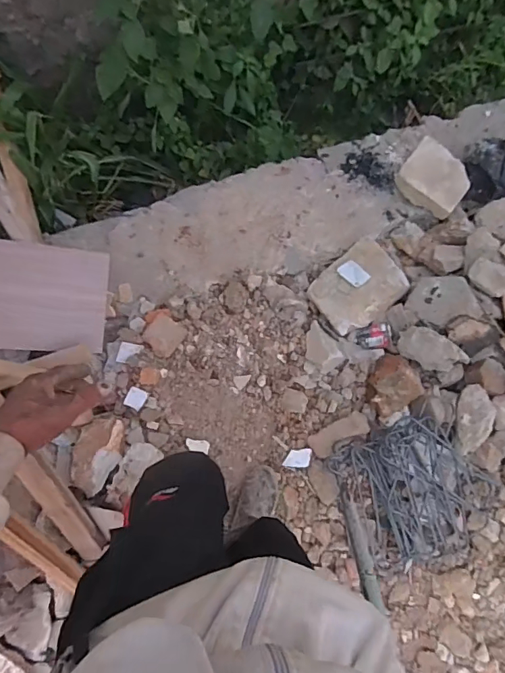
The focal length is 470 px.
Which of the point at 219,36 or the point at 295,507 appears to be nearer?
the point at 295,507

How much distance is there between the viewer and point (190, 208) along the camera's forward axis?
1550 mm

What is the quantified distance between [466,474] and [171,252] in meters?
1.135

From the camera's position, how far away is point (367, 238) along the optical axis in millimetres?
1515

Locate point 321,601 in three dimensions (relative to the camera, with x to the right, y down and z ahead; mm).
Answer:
(64, 247, 423)

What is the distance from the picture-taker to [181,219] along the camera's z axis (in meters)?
1.543

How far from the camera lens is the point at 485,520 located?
1351mm

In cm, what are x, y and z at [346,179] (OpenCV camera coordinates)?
(31.0, -50.9, 155.9)

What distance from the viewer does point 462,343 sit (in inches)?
52.46

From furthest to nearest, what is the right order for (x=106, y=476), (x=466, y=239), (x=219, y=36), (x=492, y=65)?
(x=492, y=65) > (x=219, y=36) > (x=466, y=239) > (x=106, y=476)

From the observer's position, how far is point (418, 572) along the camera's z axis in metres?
1.333

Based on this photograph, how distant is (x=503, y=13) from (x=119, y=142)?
5.166ft

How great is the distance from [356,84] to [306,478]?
1.562 m

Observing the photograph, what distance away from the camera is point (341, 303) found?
1.410 metres

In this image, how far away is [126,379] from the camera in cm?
142.0

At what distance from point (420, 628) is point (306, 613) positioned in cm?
117.8

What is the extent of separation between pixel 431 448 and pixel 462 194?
78.9cm

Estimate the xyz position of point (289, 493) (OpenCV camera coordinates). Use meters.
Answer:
(0.108, 0.462, 1.357)

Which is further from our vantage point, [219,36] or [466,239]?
[219,36]

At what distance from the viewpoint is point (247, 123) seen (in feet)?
6.393

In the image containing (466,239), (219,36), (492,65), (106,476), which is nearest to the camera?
(106,476)

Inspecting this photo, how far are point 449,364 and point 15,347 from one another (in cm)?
123.6

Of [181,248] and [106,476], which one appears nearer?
[106,476]
